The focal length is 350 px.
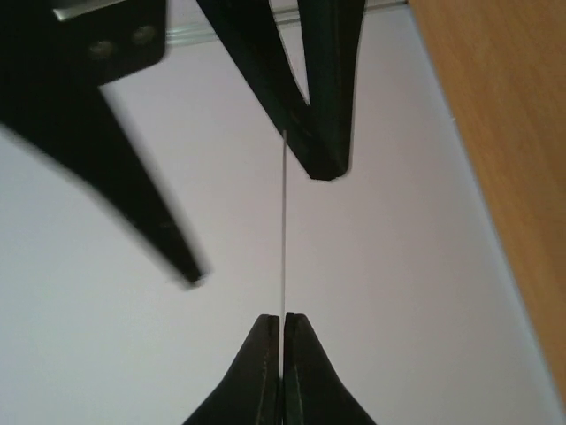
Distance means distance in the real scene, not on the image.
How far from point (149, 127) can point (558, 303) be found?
704 mm

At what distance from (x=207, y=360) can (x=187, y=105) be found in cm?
46.3

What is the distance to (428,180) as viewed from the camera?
606 mm

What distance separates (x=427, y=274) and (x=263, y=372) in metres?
0.553

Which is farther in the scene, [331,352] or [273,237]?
[273,237]

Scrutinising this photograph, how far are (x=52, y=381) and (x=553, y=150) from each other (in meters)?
0.772

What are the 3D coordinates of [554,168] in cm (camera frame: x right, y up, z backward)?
(32.8, 4.9, -40.9)

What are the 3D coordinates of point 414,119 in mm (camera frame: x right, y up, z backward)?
(250, 168, -643)

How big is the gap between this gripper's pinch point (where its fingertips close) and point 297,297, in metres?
0.471

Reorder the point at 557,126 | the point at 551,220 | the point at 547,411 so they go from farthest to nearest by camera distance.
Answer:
1. the point at 547,411
2. the point at 551,220
3. the point at 557,126

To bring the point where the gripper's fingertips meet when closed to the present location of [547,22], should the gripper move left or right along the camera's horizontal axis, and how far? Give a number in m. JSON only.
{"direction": "right", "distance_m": 0.297}

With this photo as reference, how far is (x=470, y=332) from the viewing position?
1.734 feet

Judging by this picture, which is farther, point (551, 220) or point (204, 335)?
point (204, 335)

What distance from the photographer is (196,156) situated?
63.8cm

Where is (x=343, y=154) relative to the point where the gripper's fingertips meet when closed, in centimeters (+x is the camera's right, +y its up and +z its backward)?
(1.8, 5.0, -0.8)

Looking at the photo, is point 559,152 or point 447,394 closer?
point 559,152

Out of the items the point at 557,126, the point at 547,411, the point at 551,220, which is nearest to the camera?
the point at 557,126

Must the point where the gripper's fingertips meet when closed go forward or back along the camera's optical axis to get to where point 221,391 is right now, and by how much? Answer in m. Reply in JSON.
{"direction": "back", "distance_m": 0.037}

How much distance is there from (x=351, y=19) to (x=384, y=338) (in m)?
0.529

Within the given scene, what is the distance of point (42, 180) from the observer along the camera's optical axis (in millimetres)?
653

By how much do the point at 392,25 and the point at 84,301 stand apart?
2.579ft

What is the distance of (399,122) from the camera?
0.643 meters

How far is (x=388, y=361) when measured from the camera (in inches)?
20.47

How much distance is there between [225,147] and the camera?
64.1 centimetres

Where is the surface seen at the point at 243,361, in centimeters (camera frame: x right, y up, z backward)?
(-0.7, -3.0, -6.8)

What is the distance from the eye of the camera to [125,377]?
533 mm

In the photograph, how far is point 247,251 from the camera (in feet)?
1.900
